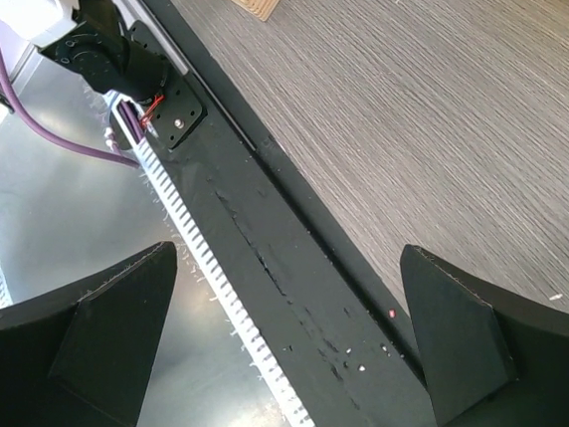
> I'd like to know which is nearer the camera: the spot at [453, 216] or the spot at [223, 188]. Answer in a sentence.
Between the spot at [223, 188] and the spot at [453, 216], the nearer to the camera turns out to be the spot at [453, 216].
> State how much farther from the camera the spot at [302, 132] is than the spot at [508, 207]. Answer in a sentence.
The spot at [302, 132] sits deeper in the scene than the spot at [508, 207], by 9.8 cm.
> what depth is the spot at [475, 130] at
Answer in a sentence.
Looking through the camera, the spot at [475, 130] is about 30.9 cm away.
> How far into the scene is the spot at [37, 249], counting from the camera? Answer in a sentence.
From where the picture was taken, the spot at [37, 249] is about 60.3 cm away.
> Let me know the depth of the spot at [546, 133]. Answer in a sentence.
As far as I can tell, the spot at [546, 133] is 28.4 cm from the camera.
